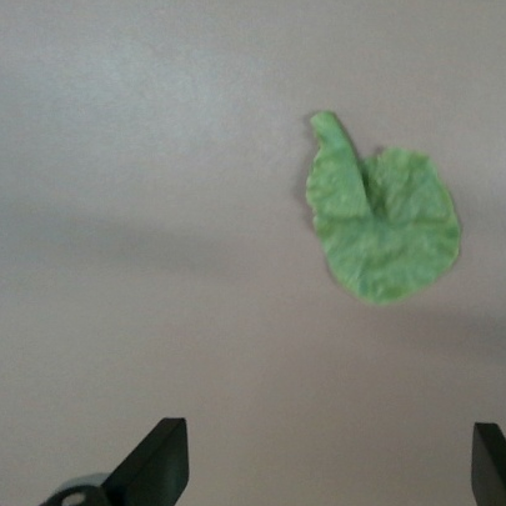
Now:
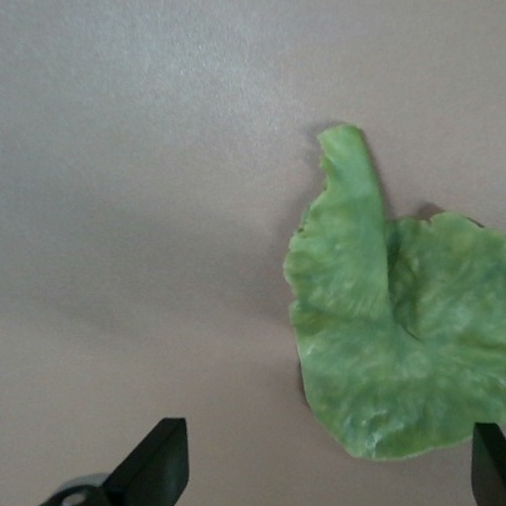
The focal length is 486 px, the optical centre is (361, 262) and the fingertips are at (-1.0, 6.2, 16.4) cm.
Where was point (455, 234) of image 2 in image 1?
[397, 158]
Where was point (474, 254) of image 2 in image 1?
[410, 168]
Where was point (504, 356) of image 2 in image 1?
[442, 226]
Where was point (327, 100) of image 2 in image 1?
[311, 98]
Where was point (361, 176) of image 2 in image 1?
[338, 137]
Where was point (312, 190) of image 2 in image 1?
[312, 152]
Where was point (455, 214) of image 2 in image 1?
[394, 147]
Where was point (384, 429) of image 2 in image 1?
[382, 284]
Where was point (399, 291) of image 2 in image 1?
[374, 201]
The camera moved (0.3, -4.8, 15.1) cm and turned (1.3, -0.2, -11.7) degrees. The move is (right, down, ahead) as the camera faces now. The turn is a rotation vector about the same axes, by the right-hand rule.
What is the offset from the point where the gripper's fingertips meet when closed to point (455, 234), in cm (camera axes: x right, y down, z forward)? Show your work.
Match in image 1: (397, 158)
Lens distortion: small
With the camera's turn undone = (397, 158) rotated by (-1.3, 0.2, 11.7) degrees = (418, 179)
Disparity in y = 179 - 234 = -55 px
Pixels from centre = 179 - 262 = -83 px
Depth = (focal length · move down - pixels from centre · move ahead) / disparity = (486 · (-4.8) - (-83) · 15.1) / (-55) = (-2332.8 - (-1253.3)) / (-55) = -1079.5 / (-55) = 19.6 cm
Right of the camera = (x - centre x) · depth / focal length = (455 - 361) · 19.6 / 486 = 3.8 cm
Down from the camera = (y - centre y) · depth / focal length = (234 - 262) · 19.6 / 486 = -1.1 cm
Offset = (right, down, depth) - fingertips = (3.8, -1.1, 19.6) - (-1.0, 6.2, 16.4) = (4.8, -7.3, 3.2) cm
Between the fingers? no
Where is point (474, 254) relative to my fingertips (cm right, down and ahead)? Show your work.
Match in image 1: (410, 168)
Lens distortion: small
With the camera's turn undone = (410, 168) rotated by (-1.3, 0.2, 11.7) degrees = (428, 191)
Disparity in y = 191 - 254 = -63 px
Pixels from centre = 191 - 262 = -71 px
Depth = (focal length · move down - pixels from centre · move ahead) / disparity = (486 · (-4.8) - (-71) · 15.1) / (-63) = (-2332.8 - (-1072.1)) / (-63) = -1260.7 / (-63) = 20.0 cm
Right of the camera = (x - centre x) · depth / focal length = (474 - 361) · 20.0 / 486 = 4.7 cm
Down from the camera = (y - centre y) · depth / focal length = (254 - 262) · 20.0 / 486 = -0.3 cm
Offset = (right, down, depth) - fingertips = (4.7, -0.3, 20.0) - (-1.0, 6.2, 16.4) = (5.7, -6.5, 3.6) cm
Between the fingers? no
